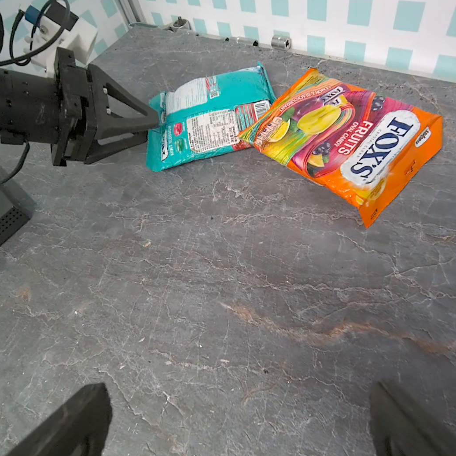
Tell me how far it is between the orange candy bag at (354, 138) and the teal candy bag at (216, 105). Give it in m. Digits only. 0.169
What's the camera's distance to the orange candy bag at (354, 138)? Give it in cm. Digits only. 29.9
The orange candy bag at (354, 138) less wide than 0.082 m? no
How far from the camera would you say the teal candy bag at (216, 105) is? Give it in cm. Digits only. 36.4
